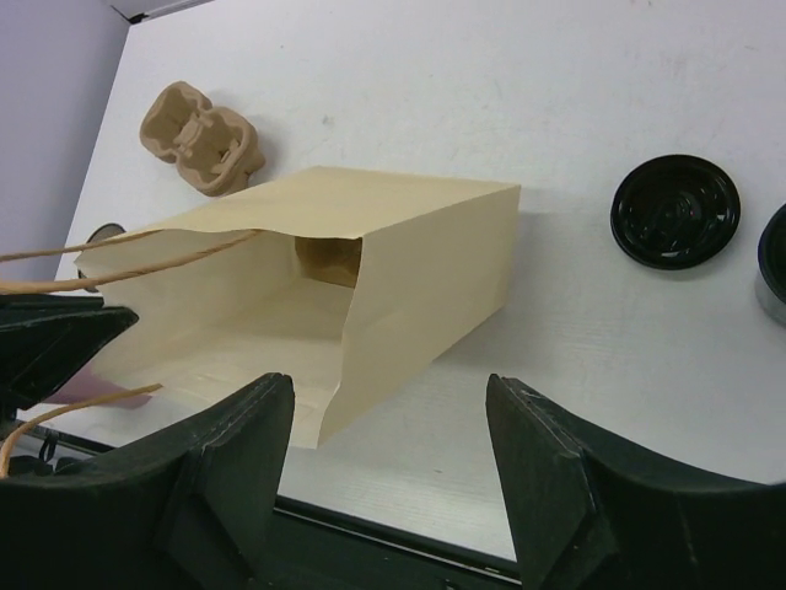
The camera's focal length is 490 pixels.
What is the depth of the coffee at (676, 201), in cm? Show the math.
Actual size ≈ 8.9 cm
Endpoints: (676, 155), (676, 269)
Size in the image = 269 − 155 = 114 px
Depth = focal length × actual size / size in the image = 490 × 8.9 / 114 = 38.3 cm
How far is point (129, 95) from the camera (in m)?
0.814
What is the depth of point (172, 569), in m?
0.070
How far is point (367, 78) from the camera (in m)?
0.590
